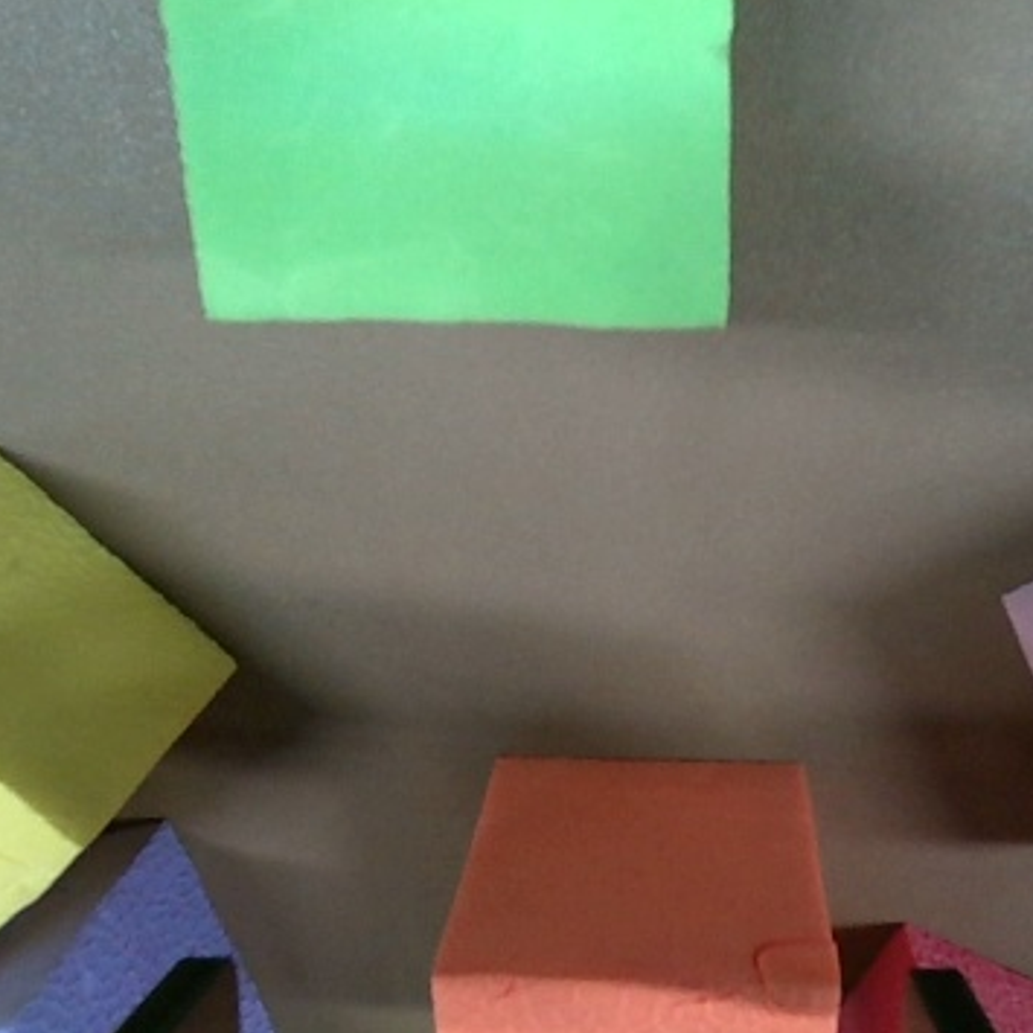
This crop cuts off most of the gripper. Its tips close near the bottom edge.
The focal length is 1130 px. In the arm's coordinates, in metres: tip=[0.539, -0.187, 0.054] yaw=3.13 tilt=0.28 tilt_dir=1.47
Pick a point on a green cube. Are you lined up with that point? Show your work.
Green cube: pixel (461, 91)
Going straight down, the gripper lands at: (572, 1023)
Error right in the image: about -0.006 m
Error up in the image: about 0.125 m
Image right, in the arm's axes = (cos(yaw), sin(yaw)) = (cos(3.13), sin(3.13)) = (-1.000, 0.012)
Image up, in the arm's axes = (-sin(yaw), cos(yaw)) = (-0.012, -1.000)
Move = error right * image right + error up * image up = -0.006 * (-1.000, 0.012) + 0.125 * (-0.012, -1.000) = (0.005, -0.125) m
Target = tip + move = (0.539, -0.187) + (0.005, -0.125) = (0.544, -0.312) m
Distance to move = sqrt(0.005^2 + (-0.125)^2) = 0.125 m
Lined up (within 0.02 m)? 0.125 >= 0.02, so no
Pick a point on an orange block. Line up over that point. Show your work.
Orange block: pixel (635, 1005)
Going straight down, the gripper lands at: (572, 1023)
Error right in the image: about 0.009 m
Error up in the image: about 0.004 m
Image right, in the arm's axes = (cos(yaw), sin(yaw)) = (cos(3.13), sin(3.13)) = (-1.000, 0.012)
Image up, in the arm's axes = (-sin(yaw), cos(yaw)) = (-0.012, -1.000)
Move = error right * image right + error up * image up = 0.009 * (-1.000, 0.012) + 0.004 * (-0.012, -1.000) = (-0.009, -0.004) m
Target = tip + move = (0.539, -0.187) + (-0.009, -0.004) = (0.530, -0.191) m
Distance to move = sqrt((-0.009)^2 + (-0.004)^2) = 0.010 m
Lined up to begin with (within 0.02 m)? 0.010 < 0.02, so yes
